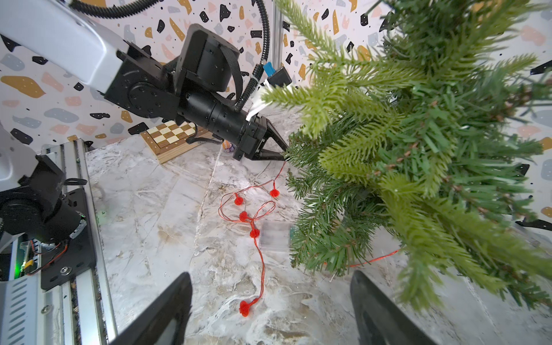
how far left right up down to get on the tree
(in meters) Right 0.084 m, up 0.042 m.
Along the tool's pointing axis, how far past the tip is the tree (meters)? 0.055 m.
